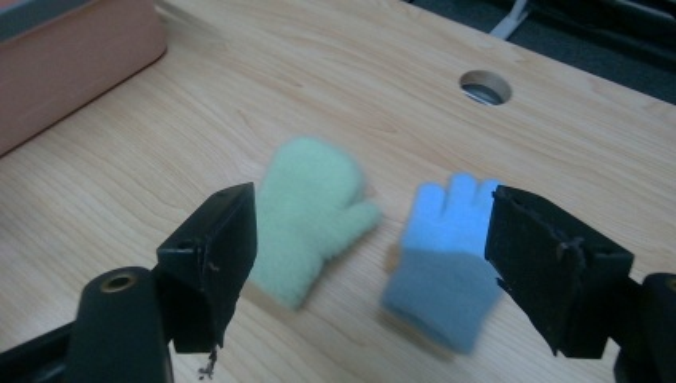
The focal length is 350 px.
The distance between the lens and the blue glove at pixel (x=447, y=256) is 0.22 metres.
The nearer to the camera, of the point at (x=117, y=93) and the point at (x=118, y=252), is the point at (x=118, y=252).
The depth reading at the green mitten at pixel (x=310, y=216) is 0.22 metres.
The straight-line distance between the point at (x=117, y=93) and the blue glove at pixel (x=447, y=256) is 0.30 metres.
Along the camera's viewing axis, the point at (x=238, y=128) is 0.29 metres out.
